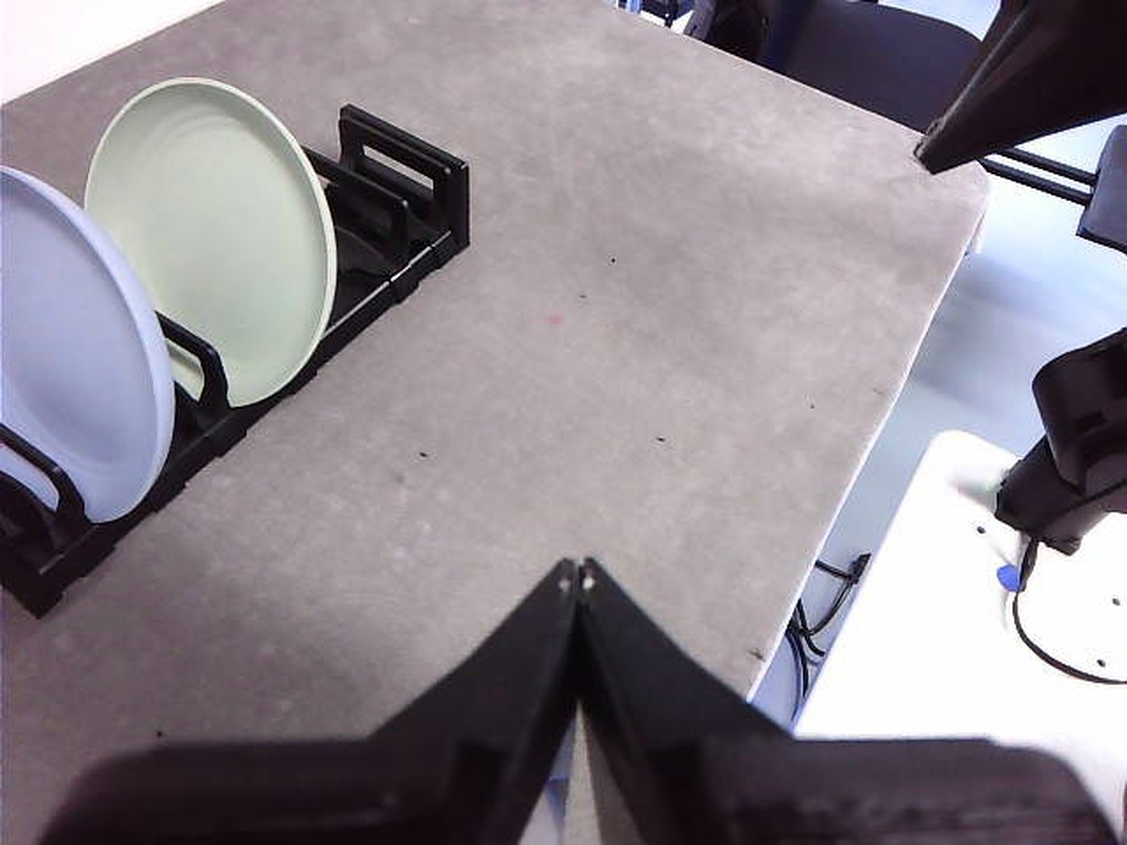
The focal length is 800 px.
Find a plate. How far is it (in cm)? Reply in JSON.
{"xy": [205, 192], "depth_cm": 49.4}
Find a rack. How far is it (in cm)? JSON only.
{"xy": [400, 227], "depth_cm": 58.9}
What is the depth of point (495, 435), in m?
0.55
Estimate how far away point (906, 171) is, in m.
0.79
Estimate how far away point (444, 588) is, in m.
0.48
